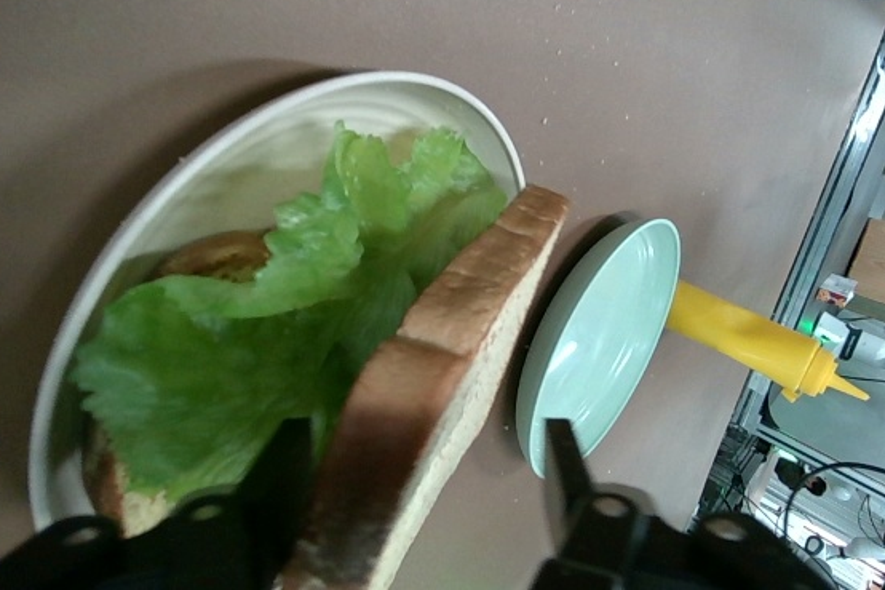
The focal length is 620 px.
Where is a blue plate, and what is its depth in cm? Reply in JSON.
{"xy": [591, 350], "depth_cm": 48.2}
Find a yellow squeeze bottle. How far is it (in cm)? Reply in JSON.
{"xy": [783, 354], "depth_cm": 50.6}
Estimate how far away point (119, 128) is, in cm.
15.8
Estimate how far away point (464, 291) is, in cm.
14.2
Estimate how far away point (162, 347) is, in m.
0.156
